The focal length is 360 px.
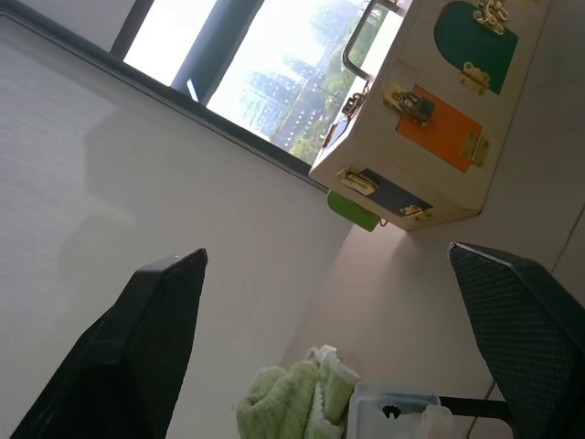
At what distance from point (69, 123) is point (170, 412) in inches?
31.17

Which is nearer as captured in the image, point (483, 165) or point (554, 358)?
point (554, 358)

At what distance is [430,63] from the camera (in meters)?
0.290

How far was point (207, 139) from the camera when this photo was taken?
0.747 meters

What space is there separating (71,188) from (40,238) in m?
0.108

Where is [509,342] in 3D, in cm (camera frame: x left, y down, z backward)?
(-4.6, 2.6, -7.5)

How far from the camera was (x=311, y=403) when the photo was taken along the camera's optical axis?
317 mm

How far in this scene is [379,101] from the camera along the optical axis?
0.907 feet

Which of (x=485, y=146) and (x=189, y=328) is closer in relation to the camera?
(x=189, y=328)

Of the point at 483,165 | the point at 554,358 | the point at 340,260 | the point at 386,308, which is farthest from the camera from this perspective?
the point at 340,260

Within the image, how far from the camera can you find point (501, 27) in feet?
1.042

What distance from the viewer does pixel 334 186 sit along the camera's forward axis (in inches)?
14.88

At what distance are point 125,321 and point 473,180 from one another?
0.966 ft

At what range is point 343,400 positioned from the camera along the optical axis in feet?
1.005

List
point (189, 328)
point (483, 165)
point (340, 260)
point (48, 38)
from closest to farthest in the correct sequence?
1. point (189, 328)
2. point (483, 165)
3. point (340, 260)
4. point (48, 38)

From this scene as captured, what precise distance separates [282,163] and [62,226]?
0.444 metres

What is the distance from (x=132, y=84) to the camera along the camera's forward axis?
724 millimetres

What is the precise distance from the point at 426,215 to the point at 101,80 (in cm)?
70.0

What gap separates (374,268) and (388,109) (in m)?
0.210

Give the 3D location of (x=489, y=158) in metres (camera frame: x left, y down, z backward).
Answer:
(-0.164, -0.053, -0.296)

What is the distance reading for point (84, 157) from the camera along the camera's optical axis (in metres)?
0.700

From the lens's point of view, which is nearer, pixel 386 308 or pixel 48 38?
pixel 386 308

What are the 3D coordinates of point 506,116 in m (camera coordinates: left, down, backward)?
(-0.183, -0.090, -0.303)
